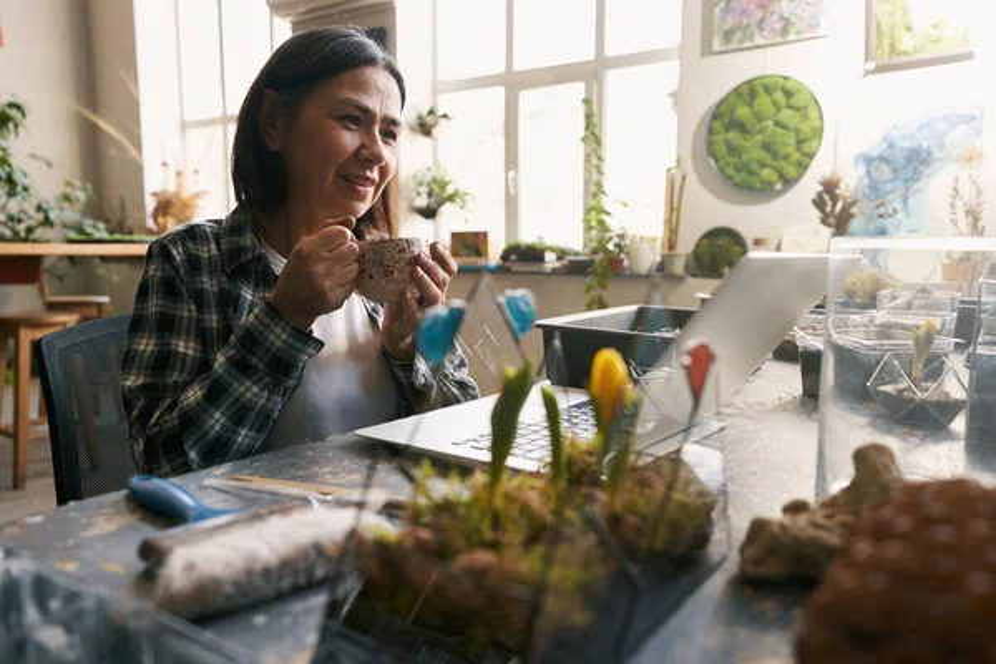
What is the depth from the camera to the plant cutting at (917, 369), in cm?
86.5
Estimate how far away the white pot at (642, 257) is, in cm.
335.5
